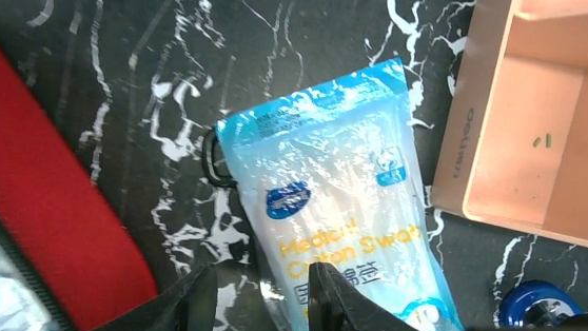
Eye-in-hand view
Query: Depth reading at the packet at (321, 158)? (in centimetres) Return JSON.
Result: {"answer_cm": 19.9}
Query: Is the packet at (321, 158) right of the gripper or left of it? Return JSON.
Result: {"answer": "right"}
